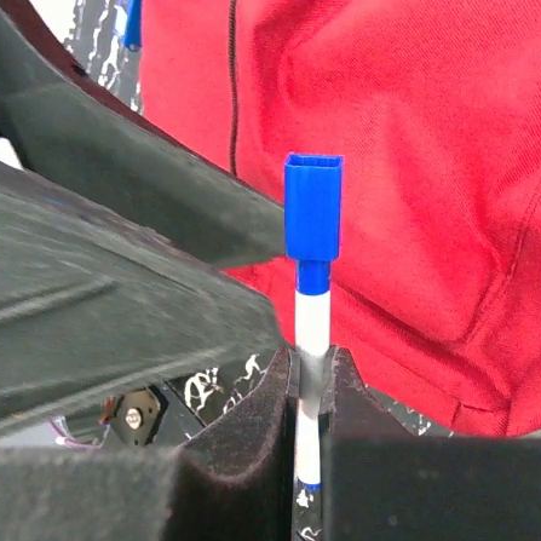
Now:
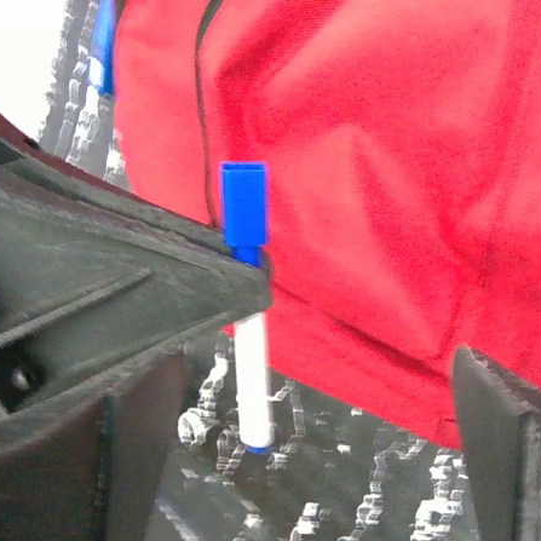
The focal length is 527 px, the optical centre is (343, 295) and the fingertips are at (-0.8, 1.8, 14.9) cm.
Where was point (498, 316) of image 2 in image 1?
[527, 305]
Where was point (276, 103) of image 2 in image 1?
[313, 64]
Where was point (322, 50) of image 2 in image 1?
[366, 11]
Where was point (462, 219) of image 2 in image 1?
[499, 200]
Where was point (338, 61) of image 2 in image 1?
[382, 24]
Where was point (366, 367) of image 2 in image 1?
[382, 345]
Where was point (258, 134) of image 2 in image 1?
[291, 94]
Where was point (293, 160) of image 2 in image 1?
[326, 125]
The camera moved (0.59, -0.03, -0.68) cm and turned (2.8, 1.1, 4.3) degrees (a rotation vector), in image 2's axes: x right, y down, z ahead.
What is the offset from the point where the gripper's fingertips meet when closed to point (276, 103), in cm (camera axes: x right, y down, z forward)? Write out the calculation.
Match in image 1: (313, 64)
Lens distortion: small, but there's too little parallax to triangulate reliably
Depth by eye: about 25.1 cm
Right of the camera = (x - centre x) * depth / focal length = (276 - 343) * 25.1 / 527 = -3.2 cm
Down from the camera = (y - centre y) * depth / focal length = (103 - 295) * 25.1 / 527 = -9.1 cm
Offset = (right, down, depth) - fingertips = (-3.2, -9.1, 25.1) - (-0.8, 1.8, 14.9) = (-2.4, -10.9, 10.2) cm
Would the fingertips close on that exact spot? no
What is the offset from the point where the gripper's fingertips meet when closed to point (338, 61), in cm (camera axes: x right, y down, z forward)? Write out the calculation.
Match in image 1: (382, 24)
Lens distortion: small
Without the rotation = (382, 24) rotated by (-2.8, -1.1, -4.3) degrees = (352, 54)
Disparity in x = 352 - 338 = 14 px
Pixels from centre = 352 - 343 = 9 px
Depth = (focal length * move right - pixels from centre * move ahead) / disparity = (527 * 0.59 - 9 * (-0.68)) / 14 = (310.93 - (-6.12)) / 14 = 317.05 / 14 = 22.6 cm
Right of the camera = (x - centre x) * depth / focal length = (338 - 343) * 22.6 / 527 = -0.2 cm
Down from the camera = (y - centre y) * depth / focal length = (61 - 295) * 22.6 / 527 = -10.0 cm
Offset = (right, down, depth) - fingertips = (-0.2, -10.0, 22.6) - (-0.8, 1.8, 14.9) = (0.6, -11.8, 7.7) cm
Would the fingertips close on that exact spot? no
